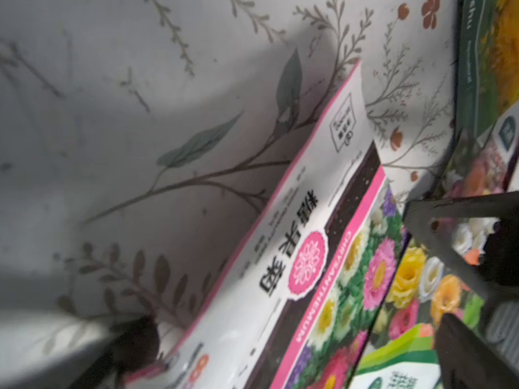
- displacement to the yellow flower located at (509, 17), fingertip origin, gripper axes
In inches, please. Digits only. Count right and down and forward as positive.
= +5.7, -2.7, +6.4
- Tell me how the hand must move, in its own frame, to be at the pink-banded packet located at (309, 263). In inches, please. Digits only. Count right and down and forward as positive.
= +0.3, -0.1, +0.9
